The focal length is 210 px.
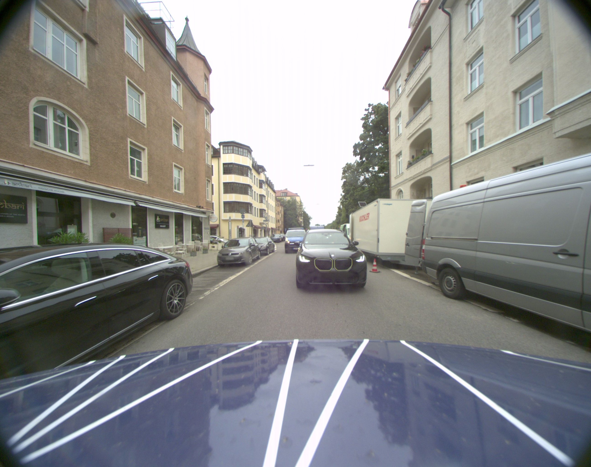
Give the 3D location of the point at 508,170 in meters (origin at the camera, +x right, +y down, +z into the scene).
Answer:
(10.25, -3.13, 10.02)

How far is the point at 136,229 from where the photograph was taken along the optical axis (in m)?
12.4

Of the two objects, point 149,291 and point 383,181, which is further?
point 383,181

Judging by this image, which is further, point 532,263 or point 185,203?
point 185,203

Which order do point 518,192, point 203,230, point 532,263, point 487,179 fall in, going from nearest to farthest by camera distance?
point 532,263, point 518,192, point 487,179, point 203,230

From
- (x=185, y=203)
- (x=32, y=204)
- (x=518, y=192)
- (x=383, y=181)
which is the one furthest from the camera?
(x=383, y=181)

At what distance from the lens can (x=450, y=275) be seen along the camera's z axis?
474cm

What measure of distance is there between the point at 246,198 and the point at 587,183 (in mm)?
35998

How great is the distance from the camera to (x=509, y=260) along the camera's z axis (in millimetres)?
3387

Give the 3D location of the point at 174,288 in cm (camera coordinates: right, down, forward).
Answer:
(-250, 108, 425)

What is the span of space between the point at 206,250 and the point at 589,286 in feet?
57.3

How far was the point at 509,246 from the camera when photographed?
343 cm

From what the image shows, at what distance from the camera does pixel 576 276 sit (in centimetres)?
260

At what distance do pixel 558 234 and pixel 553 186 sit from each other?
713 millimetres

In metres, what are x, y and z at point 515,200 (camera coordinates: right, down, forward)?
(3.62, -0.58, 3.43)

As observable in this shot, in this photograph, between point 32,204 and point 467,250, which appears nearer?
point 467,250

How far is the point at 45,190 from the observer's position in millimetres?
7413

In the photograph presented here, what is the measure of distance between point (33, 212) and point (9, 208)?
742mm

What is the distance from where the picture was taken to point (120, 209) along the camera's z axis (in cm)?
1081

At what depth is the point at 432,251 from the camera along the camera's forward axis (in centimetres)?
552

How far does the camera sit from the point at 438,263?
5091 millimetres

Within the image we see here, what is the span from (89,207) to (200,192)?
32.4ft

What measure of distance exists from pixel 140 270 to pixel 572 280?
6160mm
